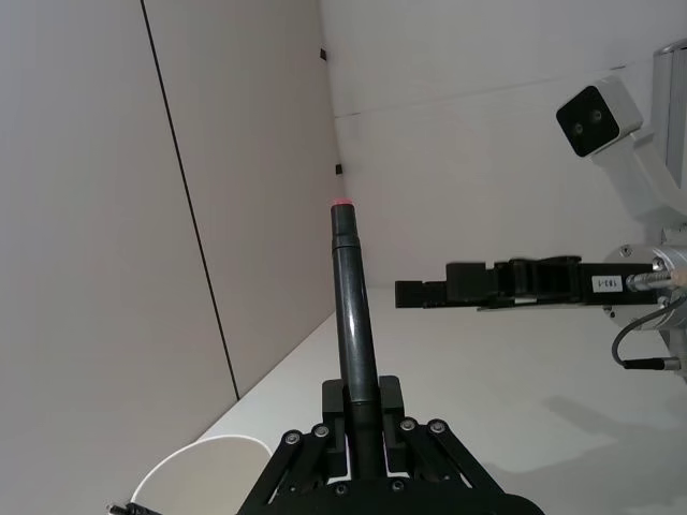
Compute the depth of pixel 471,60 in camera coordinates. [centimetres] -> It's about 67.7 cm away.
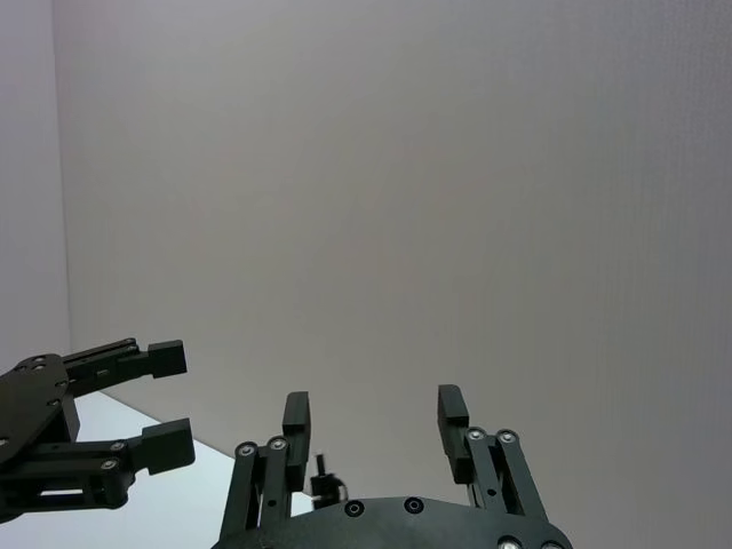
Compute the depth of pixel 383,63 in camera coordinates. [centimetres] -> It's about 33.8 cm away.
